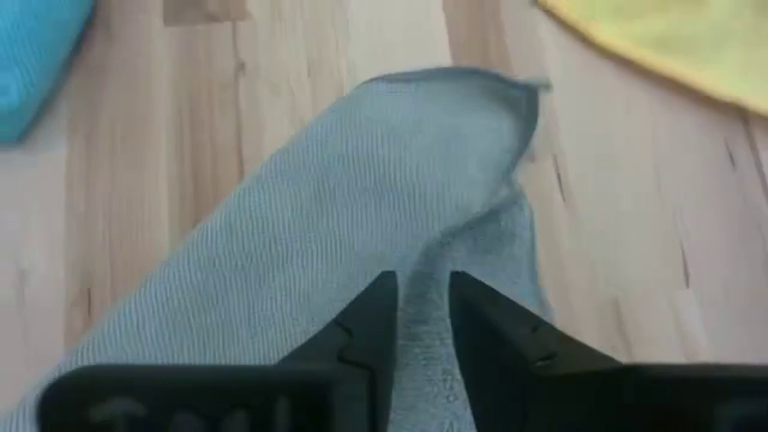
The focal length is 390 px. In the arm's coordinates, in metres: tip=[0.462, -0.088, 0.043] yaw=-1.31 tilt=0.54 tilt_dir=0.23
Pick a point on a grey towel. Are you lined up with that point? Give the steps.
Grey towel: at (385, 193)
Going straight down, the gripper lands at: (411, 286)
Error right in the image: about -0.011 m
Error up in the image: about 0.038 m
Image right, in the arm's axes = (cos(yaw), sin(yaw)) = (cos(-1.31), sin(-1.31)) = (0.258, -0.966)
Image up, in the arm's axes = (-sin(yaw), cos(yaw)) = (0.966, 0.258)
Move = error right * image right + error up * image up = -0.011 * (0.258, -0.966) + 0.038 * (0.966, 0.258) = (0.034, 0.020) m
New position = tip + move = (0.462, -0.088) + (0.034, 0.020) = (0.496, -0.068) m
Distance to move = sqrt(0.034^2 + 0.020^2) = 0.039 m
Lined up (within 0.02 m)? 0.039 >= 0.02, so no
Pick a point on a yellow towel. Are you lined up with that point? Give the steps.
Yellow towel: at (697, 40)
Going straight down, the gripper lands at: (411, 286)
Error right in the image: about 0.131 m
Error up in the image: about 0.110 m
Image right, in the arm's axes = (cos(yaw), sin(yaw)) = (cos(-1.31), sin(-1.31)) = (0.258, -0.966)
Image up, in the arm's axes = (-sin(yaw), cos(yaw)) = (0.966, 0.258)
Move = error right * image right + error up * image up = 0.131 * (0.258, -0.966) + 0.110 * (0.966, 0.258) = (0.140, -0.098) m
New position = tip + move = (0.462, -0.088) + (0.140, -0.098) = (0.602, -0.186) m
Distance to move = sqrt(0.140^2 + (-0.098)^2) = 0.171 m
Lined up (within 0.02 m)? 0.171 >= 0.02, so no
